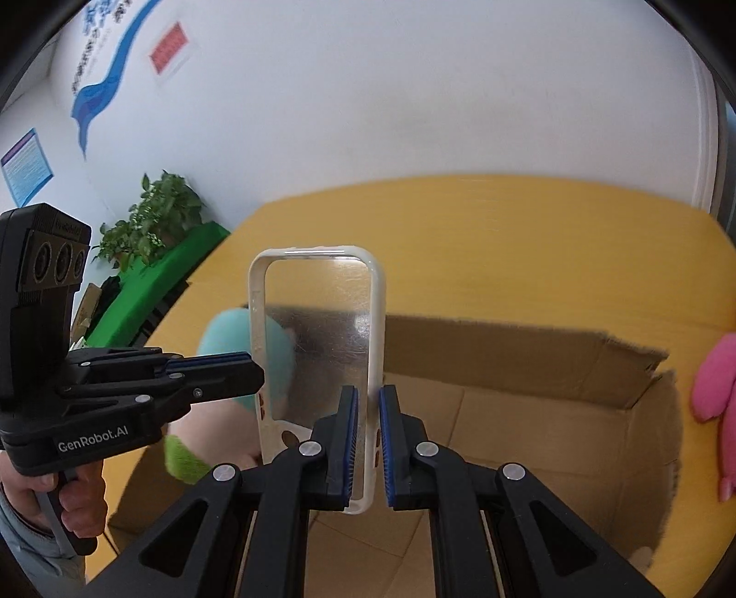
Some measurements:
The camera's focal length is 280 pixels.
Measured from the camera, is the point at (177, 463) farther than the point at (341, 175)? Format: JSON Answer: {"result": false}
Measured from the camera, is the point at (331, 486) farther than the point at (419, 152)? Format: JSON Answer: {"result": false}
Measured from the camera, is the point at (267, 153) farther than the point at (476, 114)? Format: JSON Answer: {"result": true}
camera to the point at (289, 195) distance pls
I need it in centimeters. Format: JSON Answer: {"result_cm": 82.8}
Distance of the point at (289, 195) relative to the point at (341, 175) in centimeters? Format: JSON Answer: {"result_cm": 20.6}
